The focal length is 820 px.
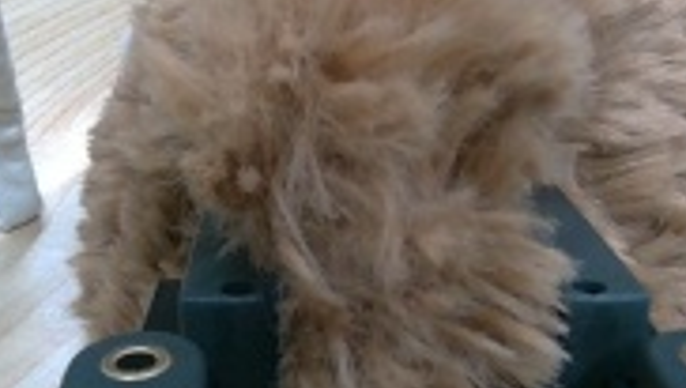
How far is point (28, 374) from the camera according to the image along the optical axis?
0.162 meters

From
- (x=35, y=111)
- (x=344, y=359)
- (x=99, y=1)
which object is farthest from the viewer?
(x=99, y=1)

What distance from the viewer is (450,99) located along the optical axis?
0.091 m

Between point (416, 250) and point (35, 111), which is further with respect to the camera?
point (35, 111)

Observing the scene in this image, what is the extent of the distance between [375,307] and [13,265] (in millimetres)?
123

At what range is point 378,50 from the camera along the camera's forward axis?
89 millimetres

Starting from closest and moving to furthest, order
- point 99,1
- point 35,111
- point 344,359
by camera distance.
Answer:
point 344,359 < point 35,111 < point 99,1

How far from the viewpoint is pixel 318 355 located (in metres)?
0.084

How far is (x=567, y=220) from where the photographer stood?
9.8cm

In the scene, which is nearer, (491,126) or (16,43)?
(491,126)

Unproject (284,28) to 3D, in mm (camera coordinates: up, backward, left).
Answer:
(18, -91, 6)

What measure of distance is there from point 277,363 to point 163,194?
2.9cm

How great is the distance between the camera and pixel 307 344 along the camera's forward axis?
84 millimetres

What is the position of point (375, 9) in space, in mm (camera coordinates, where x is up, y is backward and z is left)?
(20, -92, -3)

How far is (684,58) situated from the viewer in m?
0.122

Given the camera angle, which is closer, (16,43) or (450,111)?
(450,111)

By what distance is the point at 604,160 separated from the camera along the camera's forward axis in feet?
0.366

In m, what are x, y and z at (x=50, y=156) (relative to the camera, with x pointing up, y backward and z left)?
(0.009, -0.207, 0.074)

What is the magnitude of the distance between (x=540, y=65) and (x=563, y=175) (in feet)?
0.060

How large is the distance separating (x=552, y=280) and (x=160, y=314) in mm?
44

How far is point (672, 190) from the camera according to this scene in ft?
0.368

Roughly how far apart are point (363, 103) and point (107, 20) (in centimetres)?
18.6
